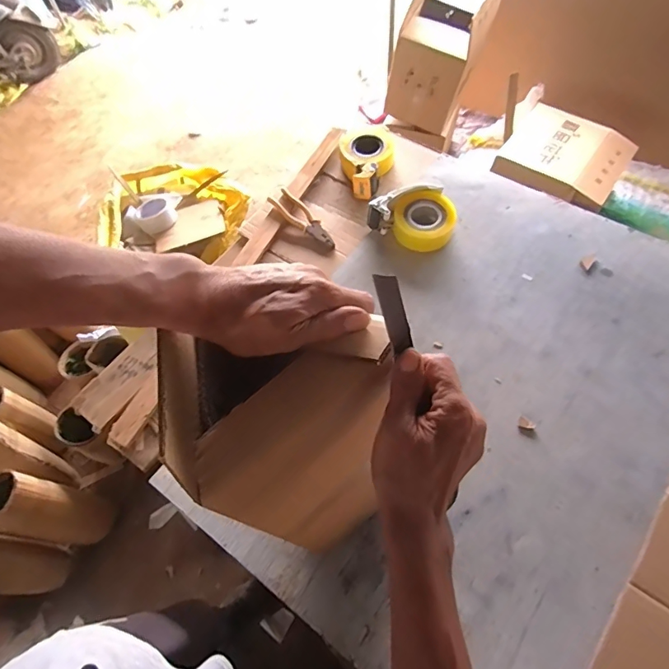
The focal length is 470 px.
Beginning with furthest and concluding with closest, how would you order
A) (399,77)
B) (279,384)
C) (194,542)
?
(399,77)
(194,542)
(279,384)

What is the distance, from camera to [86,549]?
142.3 centimetres

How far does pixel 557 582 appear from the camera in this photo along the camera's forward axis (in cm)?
66.2

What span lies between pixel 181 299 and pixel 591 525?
69.4cm

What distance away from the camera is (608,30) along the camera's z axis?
2.001 m

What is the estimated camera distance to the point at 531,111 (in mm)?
1912

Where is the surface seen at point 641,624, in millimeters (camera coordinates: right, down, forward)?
(417, 395, 632)

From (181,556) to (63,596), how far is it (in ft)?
1.127

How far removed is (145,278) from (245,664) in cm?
139.4

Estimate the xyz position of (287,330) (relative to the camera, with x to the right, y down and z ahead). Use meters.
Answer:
(-0.034, -0.003, 0.330)

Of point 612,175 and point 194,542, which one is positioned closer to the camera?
point 194,542

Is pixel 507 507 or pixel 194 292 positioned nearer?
pixel 194 292

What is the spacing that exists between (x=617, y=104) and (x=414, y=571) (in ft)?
8.131

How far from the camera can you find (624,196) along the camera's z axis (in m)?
1.951

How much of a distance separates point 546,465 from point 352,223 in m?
0.600

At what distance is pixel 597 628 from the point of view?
0.624 m

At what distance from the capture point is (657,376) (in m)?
0.801

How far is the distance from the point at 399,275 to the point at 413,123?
1.118m

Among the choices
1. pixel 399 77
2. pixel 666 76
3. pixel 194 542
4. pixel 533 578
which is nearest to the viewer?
pixel 533 578

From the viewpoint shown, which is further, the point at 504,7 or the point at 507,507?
the point at 504,7

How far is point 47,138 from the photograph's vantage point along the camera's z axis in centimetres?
239.4

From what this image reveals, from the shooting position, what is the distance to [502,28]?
2.110 metres

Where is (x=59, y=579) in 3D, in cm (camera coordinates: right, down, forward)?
(-76.9, 68.6, 130.1)
